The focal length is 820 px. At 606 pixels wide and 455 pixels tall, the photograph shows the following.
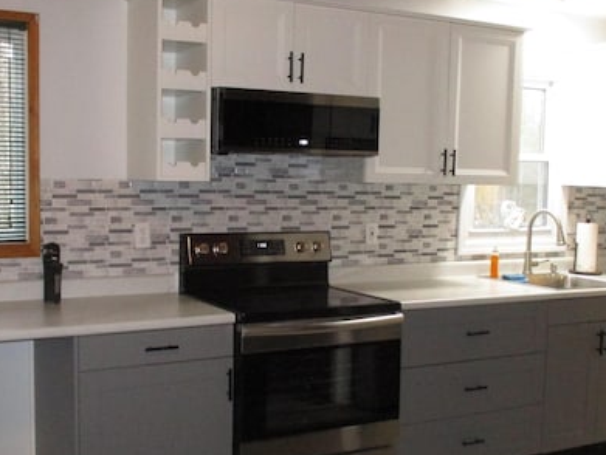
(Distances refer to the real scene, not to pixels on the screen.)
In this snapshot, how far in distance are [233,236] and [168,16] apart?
0.96 meters

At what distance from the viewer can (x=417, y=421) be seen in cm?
350

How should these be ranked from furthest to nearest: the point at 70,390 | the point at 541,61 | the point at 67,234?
the point at 541,61 > the point at 67,234 > the point at 70,390

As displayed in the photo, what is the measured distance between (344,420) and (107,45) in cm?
180

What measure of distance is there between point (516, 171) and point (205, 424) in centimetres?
208

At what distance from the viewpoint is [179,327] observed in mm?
2876

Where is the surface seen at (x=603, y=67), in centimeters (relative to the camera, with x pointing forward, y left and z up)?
(459, -164, 87)

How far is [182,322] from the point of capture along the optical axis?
287 centimetres

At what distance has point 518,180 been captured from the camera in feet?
14.7

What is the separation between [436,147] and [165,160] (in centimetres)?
129

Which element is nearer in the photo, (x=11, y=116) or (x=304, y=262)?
(x=11, y=116)

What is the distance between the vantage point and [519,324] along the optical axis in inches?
149

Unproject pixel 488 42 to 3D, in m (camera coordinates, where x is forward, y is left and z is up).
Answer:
(3.97, -0.88, 0.88)

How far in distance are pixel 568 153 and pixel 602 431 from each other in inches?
61.4

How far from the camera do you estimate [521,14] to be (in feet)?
14.9

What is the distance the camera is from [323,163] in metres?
3.88

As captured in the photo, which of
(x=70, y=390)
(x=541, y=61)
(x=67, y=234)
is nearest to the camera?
(x=70, y=390)

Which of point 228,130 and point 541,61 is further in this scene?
point 541,61

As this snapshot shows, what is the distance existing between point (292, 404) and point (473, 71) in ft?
6.03

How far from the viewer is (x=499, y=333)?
3715mm

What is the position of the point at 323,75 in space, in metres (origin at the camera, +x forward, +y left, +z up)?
(3.51, -0.08, 0.65)

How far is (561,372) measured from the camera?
393 cm
